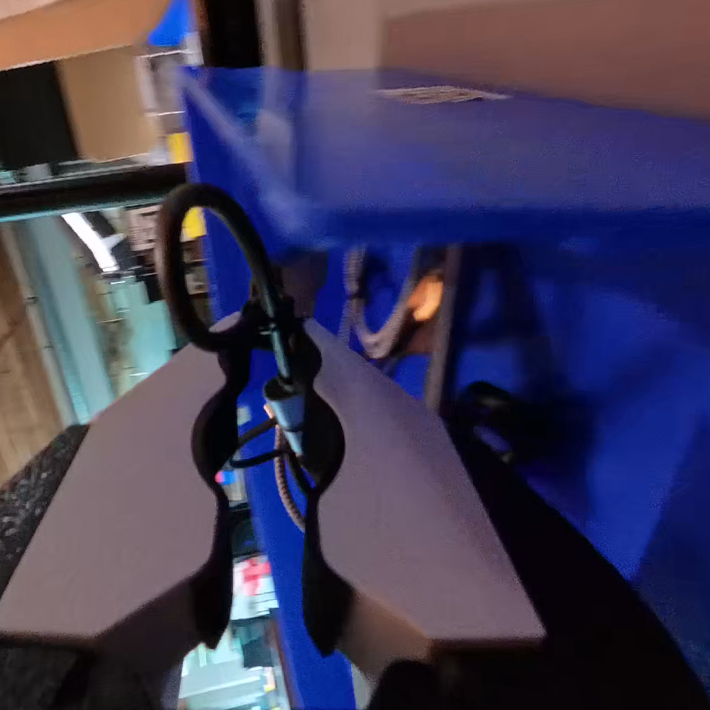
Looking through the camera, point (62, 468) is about 80mm away.
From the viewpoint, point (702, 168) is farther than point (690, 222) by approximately 20mm.
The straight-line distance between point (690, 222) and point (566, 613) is 46mm.
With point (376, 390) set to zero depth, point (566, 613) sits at -37mm.
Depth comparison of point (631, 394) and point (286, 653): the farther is point (286, 653).
